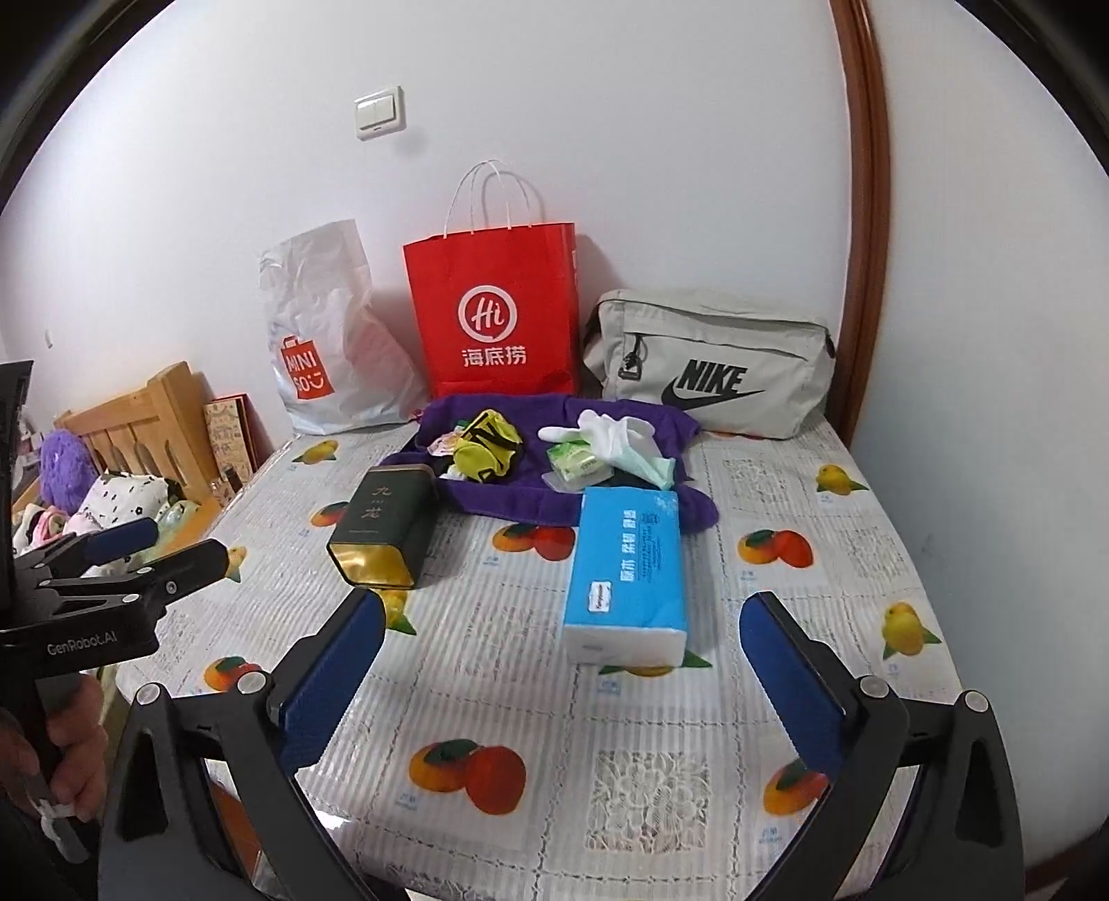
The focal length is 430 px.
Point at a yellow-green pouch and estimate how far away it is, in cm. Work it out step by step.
Position in the image: (489, 444)
Edges: (464, 428), (509, 473)
Size in pixels = √((509 − 464)² + (473 − 428)²) = 64 px
Actual size ≈ 7.6 cm
Distance from the camera = focal length × actual size / size in pixels = 430 × 7.6 / 64 = 51.1 cm
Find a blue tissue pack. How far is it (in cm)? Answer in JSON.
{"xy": [624, 562], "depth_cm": 31.9}
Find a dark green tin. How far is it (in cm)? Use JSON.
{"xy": [389, 527], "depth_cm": 35.9}
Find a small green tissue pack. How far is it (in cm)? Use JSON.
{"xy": [579, 468], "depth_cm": 45.1}
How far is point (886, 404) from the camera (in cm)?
56.9
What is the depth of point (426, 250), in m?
0.520
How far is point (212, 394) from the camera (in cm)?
80.6
